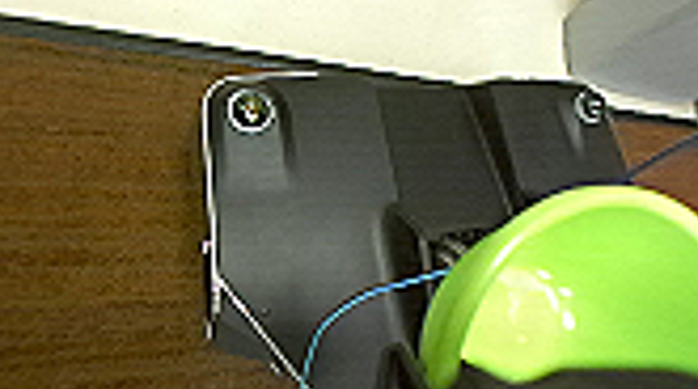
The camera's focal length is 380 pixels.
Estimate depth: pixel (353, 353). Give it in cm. 41.4 cm.
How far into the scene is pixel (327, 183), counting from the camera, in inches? 18.4 in.
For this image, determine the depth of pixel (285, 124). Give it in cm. 47.5 cm.
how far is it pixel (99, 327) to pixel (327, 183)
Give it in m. 0.457 m.
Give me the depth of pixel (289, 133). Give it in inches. 18.6 in.
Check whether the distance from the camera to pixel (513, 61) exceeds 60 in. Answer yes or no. No.
